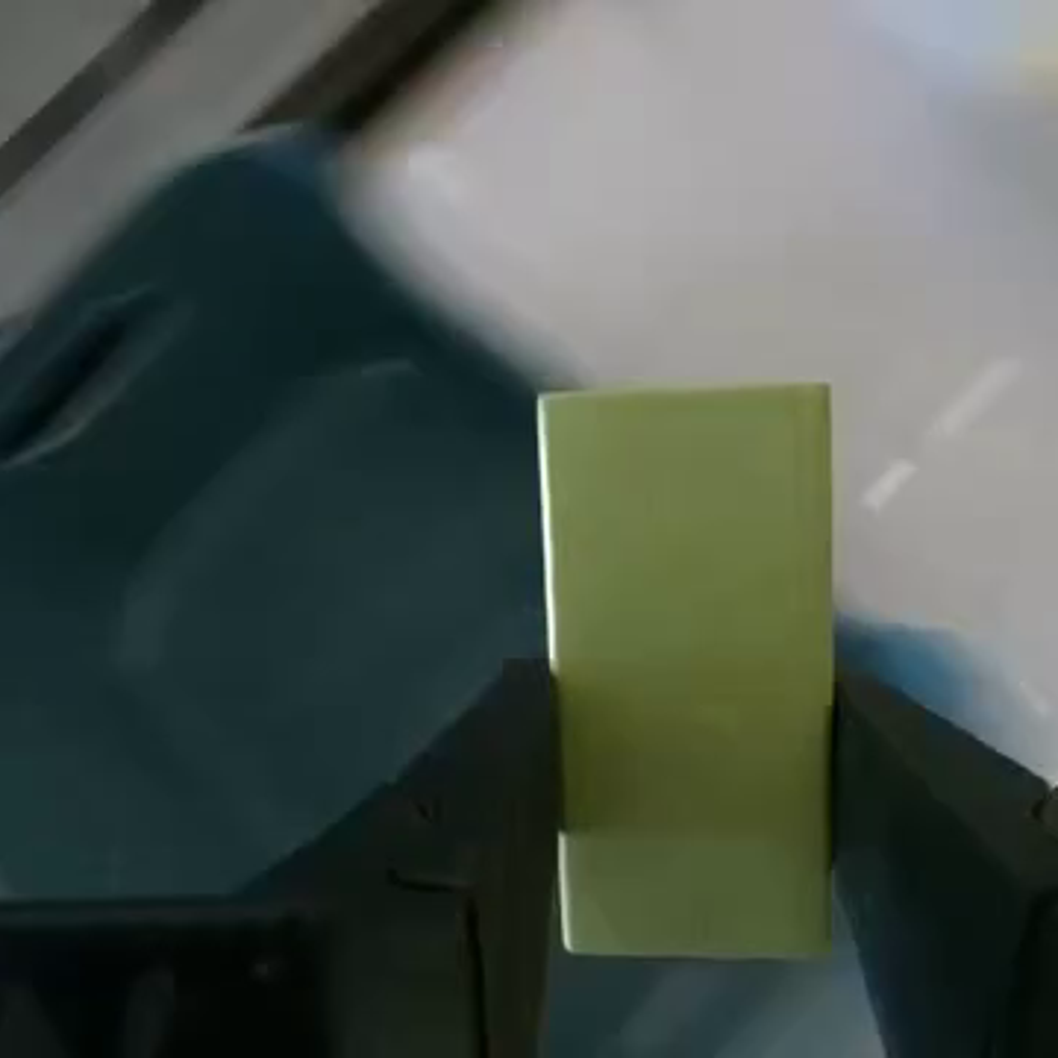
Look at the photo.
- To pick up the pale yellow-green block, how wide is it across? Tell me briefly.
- In reality, the pale yellow-green block is 0.030 m wide.
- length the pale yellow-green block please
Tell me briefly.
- The longest visible dimension of the pale yellow-green block is 0.062 m.
